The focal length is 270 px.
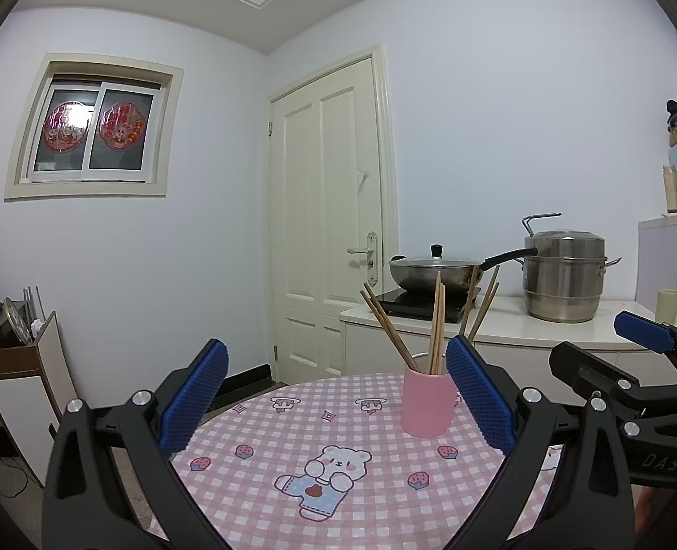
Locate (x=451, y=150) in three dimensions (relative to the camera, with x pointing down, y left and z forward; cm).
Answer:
(-50.8, -47.0, 98.9)

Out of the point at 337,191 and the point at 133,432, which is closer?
the point at 133,432

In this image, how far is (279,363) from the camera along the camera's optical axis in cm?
180.1

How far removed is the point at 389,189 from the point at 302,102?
86.0 cm

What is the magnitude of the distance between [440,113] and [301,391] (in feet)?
3.799

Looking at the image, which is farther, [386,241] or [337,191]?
[337,191]

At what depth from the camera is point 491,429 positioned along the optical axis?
0.069 metres

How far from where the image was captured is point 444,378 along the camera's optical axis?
317mm

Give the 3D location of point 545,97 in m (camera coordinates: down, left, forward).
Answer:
(-0.693, -0.833, 0.690)

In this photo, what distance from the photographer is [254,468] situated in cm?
27.3

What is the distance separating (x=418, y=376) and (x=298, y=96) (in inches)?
68.42

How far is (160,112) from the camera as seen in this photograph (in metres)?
1.186

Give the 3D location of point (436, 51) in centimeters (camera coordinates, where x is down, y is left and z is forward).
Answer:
(-104.7, -46.7, 92.4)

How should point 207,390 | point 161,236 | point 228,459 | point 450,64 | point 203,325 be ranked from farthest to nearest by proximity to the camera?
point 203,325
point 161,236
point 450,64
point 228,459
point 207,390

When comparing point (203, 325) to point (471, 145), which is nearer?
point (471, 145)

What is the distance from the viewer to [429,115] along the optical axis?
102.0cm

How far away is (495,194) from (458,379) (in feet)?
3.421

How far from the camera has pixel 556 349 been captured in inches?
3.87

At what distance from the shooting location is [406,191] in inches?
44.97

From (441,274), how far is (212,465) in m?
0.685

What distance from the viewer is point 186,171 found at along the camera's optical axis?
4.409ft

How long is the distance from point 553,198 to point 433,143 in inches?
21.91

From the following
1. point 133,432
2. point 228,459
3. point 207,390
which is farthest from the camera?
point 228,459
